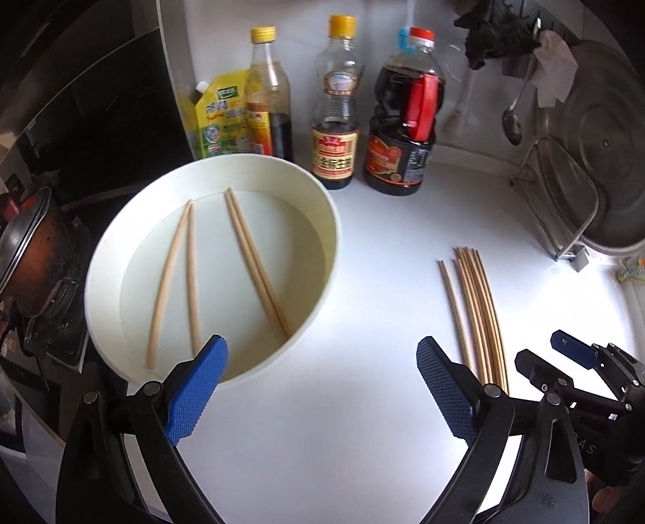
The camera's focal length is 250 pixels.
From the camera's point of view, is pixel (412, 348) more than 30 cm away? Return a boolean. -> False
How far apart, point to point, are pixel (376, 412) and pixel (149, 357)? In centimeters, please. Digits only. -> 23.3
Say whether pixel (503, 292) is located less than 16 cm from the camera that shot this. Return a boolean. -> False
